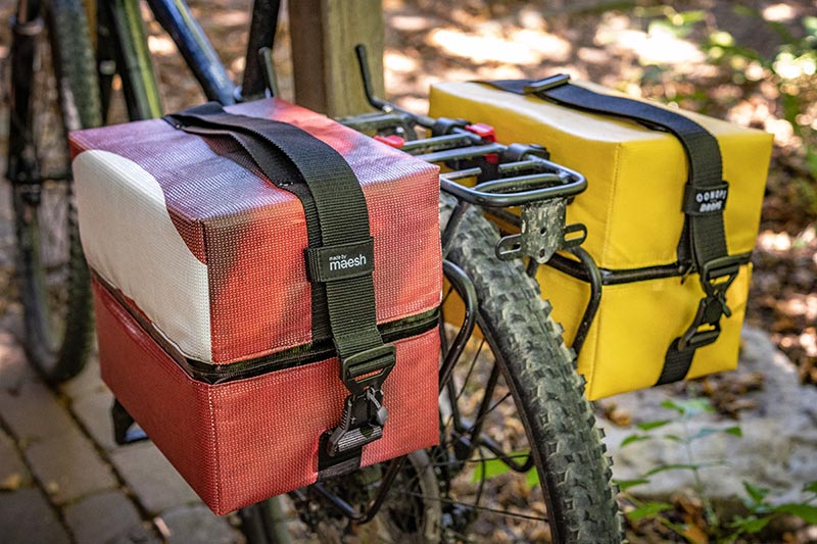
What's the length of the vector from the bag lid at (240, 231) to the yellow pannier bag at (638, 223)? 0.4 m.
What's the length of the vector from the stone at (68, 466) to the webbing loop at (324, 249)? 1.0 m.
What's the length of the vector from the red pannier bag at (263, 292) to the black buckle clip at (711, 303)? 0.5 m.
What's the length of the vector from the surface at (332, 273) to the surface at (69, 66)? 0.9 m.
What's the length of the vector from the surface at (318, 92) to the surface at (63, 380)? 0.7 m.
